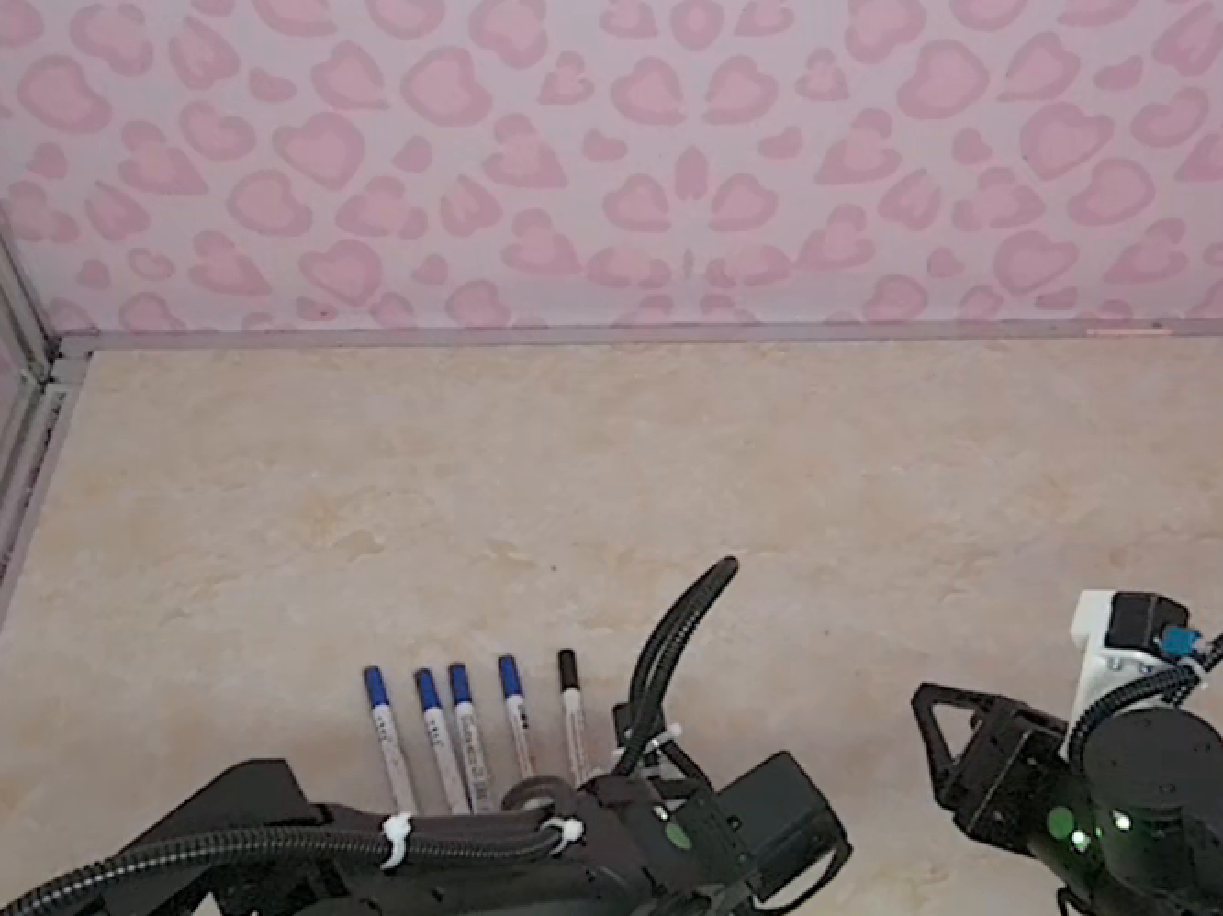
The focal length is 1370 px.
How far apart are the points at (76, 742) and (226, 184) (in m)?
0.464
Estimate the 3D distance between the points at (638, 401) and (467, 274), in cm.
19.1
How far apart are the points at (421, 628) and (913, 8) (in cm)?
59.8
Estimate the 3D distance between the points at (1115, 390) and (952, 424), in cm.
15.6
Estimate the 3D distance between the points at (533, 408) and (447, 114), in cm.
25.7
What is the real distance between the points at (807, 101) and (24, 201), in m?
0.653
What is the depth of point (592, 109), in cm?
109.1
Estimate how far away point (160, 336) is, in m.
1.263
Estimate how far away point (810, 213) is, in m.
1.173
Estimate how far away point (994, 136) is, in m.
1.115
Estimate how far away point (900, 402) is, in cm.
119.6
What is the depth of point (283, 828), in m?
0.515
